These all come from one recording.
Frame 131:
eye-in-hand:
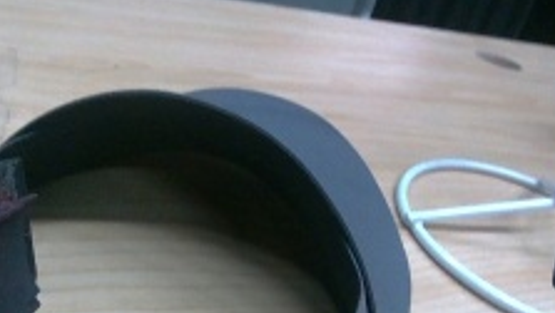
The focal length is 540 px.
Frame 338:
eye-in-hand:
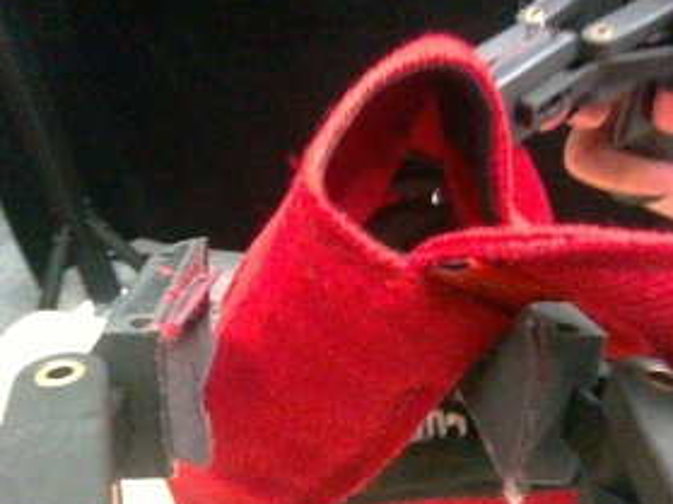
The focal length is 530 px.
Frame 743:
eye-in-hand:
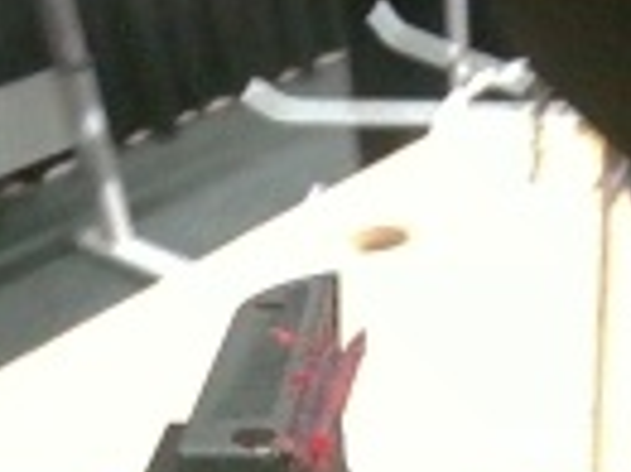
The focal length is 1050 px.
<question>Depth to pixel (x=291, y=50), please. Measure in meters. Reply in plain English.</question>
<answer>It's roughly 2.988 m from the lens.</answer>
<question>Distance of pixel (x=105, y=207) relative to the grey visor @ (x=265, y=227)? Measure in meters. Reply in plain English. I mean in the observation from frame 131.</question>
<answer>0.068 m</answer>
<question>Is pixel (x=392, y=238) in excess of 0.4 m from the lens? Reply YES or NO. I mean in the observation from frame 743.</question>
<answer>YES</answer>
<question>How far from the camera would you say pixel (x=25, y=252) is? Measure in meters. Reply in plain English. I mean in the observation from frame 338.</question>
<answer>The depth is 1.422 m.</answer>
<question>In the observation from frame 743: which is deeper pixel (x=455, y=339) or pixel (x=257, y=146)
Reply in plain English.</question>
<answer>pixel (x=257, y=146)</answer>
